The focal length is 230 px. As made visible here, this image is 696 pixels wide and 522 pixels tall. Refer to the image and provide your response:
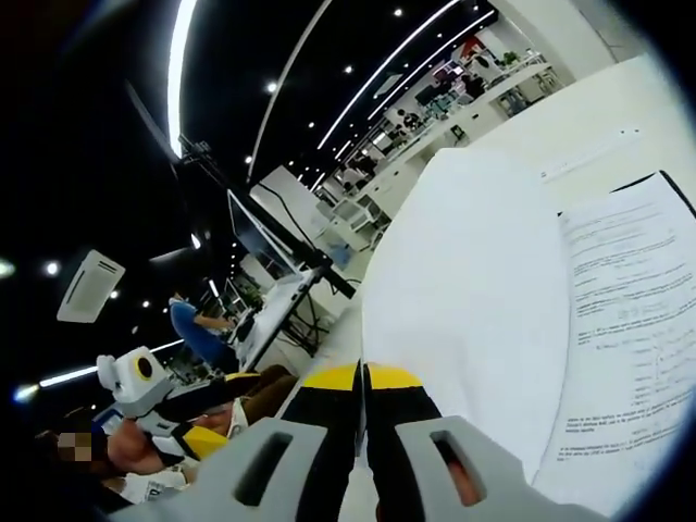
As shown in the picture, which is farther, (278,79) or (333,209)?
(333,209)

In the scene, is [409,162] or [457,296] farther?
[409,162]

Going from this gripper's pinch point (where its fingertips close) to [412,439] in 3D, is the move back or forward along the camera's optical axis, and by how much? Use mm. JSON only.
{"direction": "back", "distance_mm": 72}

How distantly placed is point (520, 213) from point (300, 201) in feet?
15.53

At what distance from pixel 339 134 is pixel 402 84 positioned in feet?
7.44

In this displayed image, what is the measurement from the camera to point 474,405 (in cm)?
14.6

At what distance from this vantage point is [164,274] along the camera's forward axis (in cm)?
113.2

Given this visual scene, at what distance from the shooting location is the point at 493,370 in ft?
0.52

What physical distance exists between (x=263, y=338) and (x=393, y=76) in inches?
250.68

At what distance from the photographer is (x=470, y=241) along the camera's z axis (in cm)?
33.3

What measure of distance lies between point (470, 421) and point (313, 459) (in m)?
0.15

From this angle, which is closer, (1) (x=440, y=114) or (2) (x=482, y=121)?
(2) (x=482, y=121)

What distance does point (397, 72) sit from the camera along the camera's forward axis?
13.892 ft

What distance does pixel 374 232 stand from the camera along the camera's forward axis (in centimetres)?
343.7

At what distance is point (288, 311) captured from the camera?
0.43 m

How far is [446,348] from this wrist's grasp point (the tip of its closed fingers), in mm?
138

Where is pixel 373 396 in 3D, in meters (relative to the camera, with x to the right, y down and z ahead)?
(0.007, 0.052, 0.082)

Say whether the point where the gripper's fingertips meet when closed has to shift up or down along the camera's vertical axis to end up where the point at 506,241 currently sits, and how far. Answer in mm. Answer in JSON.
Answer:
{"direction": "up", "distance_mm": 94}

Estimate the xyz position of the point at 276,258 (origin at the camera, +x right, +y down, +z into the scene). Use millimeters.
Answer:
(-174, -18, 483)

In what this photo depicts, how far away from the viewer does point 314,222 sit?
14.818 feet

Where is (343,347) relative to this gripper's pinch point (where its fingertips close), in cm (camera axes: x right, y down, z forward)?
(-2.9, 9.2, 29.1)

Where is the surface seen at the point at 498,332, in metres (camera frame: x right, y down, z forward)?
(0.135, 0.063, 0.182)

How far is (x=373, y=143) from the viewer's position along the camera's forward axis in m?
5.11

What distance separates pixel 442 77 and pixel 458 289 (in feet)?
16.63

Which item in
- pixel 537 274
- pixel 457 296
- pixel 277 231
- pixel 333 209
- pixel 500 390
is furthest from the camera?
pixel 333 209

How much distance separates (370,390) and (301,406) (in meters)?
0.03

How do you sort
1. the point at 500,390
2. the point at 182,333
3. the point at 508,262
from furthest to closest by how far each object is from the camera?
the point at 182,333
the point at 508,262
the point at 500,390
